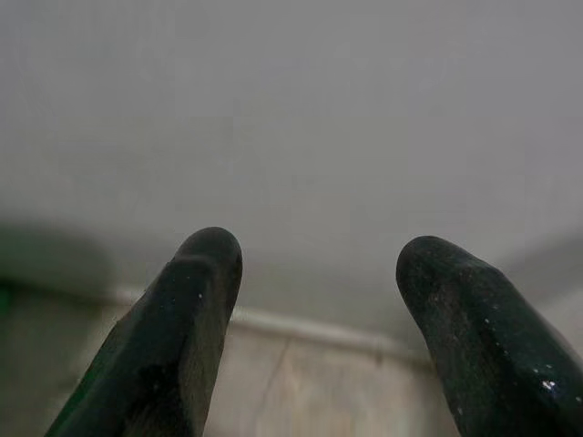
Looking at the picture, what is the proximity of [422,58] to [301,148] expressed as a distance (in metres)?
0.119

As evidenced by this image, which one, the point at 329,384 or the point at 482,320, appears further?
the point at 329,384

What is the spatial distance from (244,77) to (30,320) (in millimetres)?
893

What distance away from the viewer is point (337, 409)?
0.697 m

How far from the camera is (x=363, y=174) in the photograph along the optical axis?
1.067ft

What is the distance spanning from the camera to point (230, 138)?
12.71 inches

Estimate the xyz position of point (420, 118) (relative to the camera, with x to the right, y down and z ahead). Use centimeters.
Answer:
(9.1, -7.2, 26.8)

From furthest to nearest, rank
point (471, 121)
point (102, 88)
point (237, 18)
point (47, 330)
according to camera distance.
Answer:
point (47, 330) > point (102, 88) > point (471, 121) > point (237, 18)

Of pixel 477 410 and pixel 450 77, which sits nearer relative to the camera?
pixel 477 410

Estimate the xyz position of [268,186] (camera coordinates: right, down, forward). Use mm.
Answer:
(-26, -31, 365)

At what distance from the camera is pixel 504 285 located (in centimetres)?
6.9

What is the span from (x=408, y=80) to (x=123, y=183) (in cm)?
31.0

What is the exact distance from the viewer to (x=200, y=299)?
6.6 centimetres

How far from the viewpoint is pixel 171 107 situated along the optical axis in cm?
30.5

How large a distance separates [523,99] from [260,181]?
0.222 m

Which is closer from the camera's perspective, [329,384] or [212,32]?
[212,32]

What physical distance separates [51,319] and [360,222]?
0.821m

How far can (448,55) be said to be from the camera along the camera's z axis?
0.227 metres

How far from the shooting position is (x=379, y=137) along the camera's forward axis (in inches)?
11.41

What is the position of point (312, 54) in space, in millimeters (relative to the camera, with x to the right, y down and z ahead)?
(12, -108, 244)

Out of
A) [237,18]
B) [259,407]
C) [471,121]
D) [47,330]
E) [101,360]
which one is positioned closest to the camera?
[101,360]

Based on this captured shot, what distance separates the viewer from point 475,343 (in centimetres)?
6.5

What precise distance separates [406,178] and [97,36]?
26.1 centimetres
